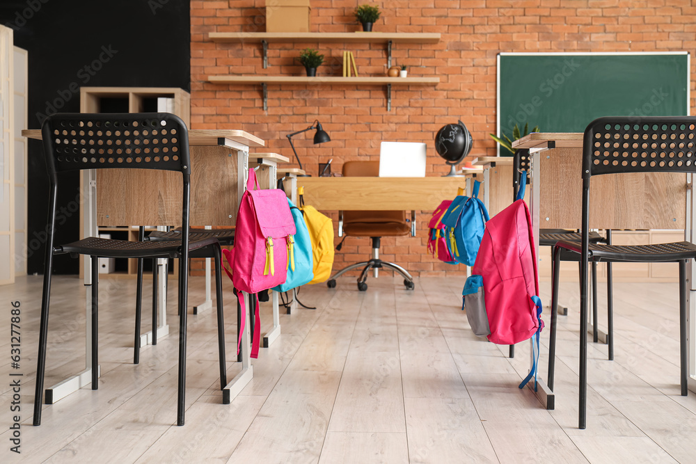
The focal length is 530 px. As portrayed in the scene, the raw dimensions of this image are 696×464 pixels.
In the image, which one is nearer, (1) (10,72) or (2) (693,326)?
(2) (693,326)

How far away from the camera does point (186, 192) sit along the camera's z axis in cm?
149

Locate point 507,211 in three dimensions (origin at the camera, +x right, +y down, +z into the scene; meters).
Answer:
(0.51, -0.07, 1.69)

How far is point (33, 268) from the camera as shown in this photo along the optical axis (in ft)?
15.5

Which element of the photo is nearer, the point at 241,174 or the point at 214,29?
the point at 241,174

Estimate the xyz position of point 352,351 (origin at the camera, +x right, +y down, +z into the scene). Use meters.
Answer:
(0.02, 0.51, 2.24)

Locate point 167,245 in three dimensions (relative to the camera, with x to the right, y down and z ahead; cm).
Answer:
(-54, 4, 157)

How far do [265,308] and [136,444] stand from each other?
1.91m

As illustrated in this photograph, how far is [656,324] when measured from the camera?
2768 millimetres

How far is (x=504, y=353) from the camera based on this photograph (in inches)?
87.8

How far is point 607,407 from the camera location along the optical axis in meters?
1.61

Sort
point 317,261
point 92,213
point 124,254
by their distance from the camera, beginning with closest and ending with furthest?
point 124,254
point 92,213
point 317,261

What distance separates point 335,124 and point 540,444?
3.79 m

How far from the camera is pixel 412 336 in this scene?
2527 mm

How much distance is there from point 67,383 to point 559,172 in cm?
183

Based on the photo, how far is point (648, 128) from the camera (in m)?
1.45

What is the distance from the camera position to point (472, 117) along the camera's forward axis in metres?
4.74

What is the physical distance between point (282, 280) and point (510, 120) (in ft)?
11.5

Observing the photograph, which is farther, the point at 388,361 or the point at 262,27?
the point at 262,27

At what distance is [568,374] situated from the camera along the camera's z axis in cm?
194

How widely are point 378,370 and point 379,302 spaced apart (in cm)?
144

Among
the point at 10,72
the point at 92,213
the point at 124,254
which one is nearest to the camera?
the point at 124,254

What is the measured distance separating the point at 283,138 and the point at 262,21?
1051 mm
